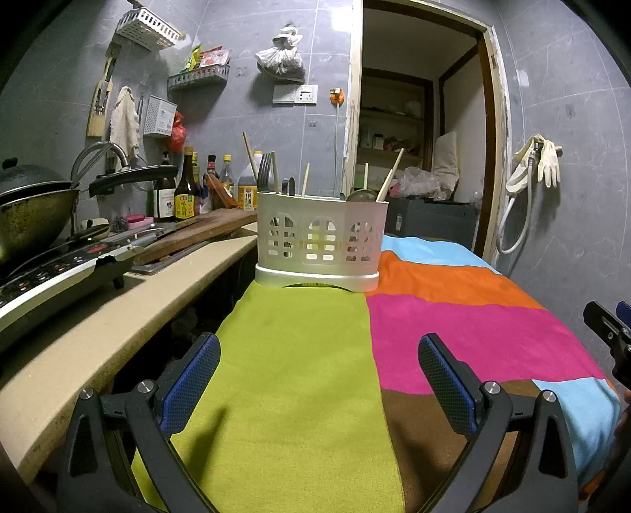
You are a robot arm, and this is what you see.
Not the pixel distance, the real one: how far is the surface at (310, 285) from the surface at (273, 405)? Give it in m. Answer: 0.214 m
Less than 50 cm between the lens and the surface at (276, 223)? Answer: yes
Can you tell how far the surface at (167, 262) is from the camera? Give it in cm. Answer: 35.5 cm
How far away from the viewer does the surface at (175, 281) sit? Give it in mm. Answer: 304 mm
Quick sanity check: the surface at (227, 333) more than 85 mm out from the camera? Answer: yes
